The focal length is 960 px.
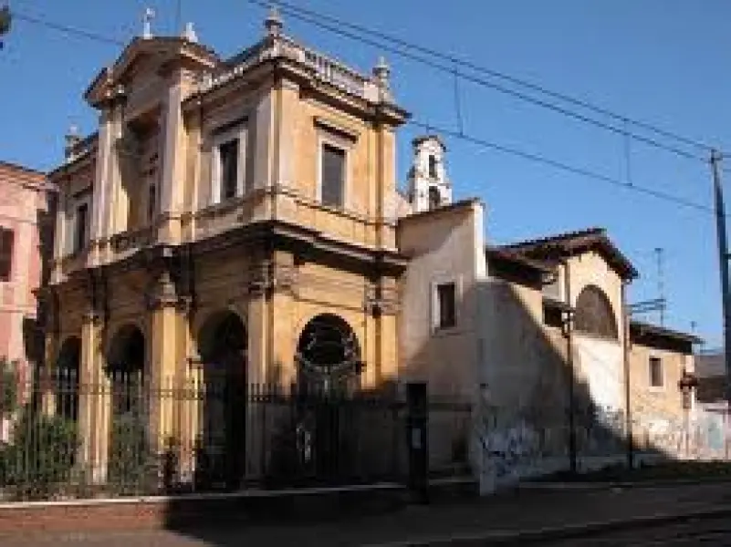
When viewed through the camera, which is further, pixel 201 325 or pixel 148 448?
pixel 201 325

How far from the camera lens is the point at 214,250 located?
23.2 m

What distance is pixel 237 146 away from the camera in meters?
23.9

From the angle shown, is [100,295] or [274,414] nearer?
[274,414]

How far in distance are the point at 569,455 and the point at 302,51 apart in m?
12.6

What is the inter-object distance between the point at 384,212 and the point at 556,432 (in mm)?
7268

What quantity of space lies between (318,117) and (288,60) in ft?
6.05

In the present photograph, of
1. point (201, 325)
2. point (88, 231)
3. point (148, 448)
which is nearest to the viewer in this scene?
point (148, 448)

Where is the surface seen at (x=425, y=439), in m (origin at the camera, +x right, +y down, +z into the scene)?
(1.30, 3.58, 20.72)

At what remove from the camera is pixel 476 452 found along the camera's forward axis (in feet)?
72.1

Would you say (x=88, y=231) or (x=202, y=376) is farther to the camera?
(x=88, y=231)

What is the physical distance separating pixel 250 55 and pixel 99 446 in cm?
1041

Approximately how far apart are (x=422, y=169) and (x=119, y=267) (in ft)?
58.2

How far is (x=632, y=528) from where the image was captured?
16109 mm

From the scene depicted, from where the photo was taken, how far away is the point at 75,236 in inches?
1190

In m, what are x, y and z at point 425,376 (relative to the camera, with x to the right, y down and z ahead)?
(1.47, 2.51, 23.58)

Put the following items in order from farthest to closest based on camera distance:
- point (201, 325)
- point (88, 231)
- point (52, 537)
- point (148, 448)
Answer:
point (88, 231), point (201, 325), point (148, 448), point (52, 537)

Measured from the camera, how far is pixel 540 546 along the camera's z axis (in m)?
13.7

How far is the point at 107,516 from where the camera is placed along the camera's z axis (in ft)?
48.2

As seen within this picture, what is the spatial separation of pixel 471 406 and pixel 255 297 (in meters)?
5.59

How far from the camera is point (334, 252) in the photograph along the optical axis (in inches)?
910

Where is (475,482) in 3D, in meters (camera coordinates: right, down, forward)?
(2.45, 4.66, 21.41)

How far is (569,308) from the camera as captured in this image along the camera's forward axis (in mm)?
26312
